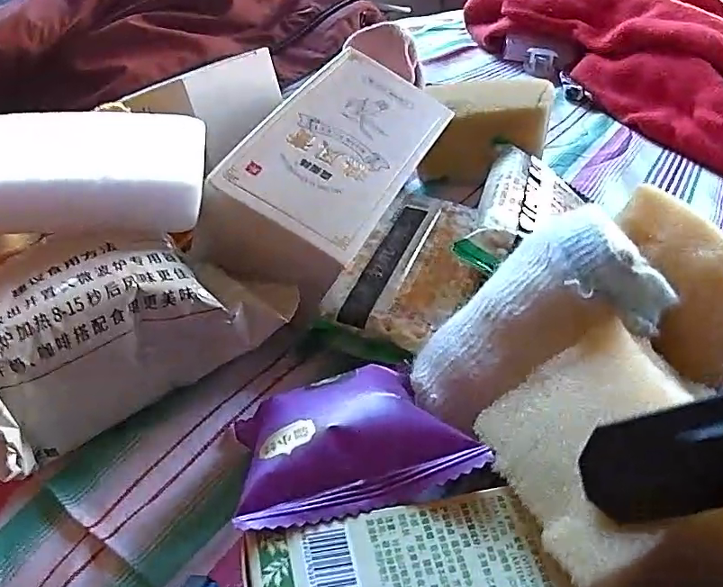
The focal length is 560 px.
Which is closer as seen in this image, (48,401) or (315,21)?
(48,401)

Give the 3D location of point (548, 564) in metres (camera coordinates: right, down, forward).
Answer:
(0.039, 0.055, 0.099)

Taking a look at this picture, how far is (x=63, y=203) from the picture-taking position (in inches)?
5.47

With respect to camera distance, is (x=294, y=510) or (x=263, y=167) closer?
(x=294, y=510)

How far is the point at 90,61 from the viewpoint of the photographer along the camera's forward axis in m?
0.33

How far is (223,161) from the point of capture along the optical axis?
0.546ft

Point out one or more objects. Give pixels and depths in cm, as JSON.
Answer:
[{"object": "purple packet", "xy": [341, 442], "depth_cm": 11.8}, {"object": "paper bag", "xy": [89, 343], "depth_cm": 13.5}, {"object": "white foam block", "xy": [53, 172], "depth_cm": 13.9}, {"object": "green-and-white carton", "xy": [404, 577], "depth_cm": 9.9}]

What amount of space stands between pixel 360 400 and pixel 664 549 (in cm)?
7.5

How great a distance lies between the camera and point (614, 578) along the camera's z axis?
82 mm

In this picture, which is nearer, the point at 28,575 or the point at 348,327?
the point at 28,575

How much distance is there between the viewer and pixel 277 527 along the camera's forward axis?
0.11 m

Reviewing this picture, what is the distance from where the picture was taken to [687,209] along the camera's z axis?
152mm

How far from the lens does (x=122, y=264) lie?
14.4 centimetres

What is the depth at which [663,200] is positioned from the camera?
0.16 meters

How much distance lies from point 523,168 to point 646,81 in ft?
0.81

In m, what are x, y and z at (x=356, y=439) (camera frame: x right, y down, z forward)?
(-0.001, 0.032, 0.119)

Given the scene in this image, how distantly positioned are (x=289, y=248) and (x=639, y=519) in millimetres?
119

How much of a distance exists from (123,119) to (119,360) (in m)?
0.09
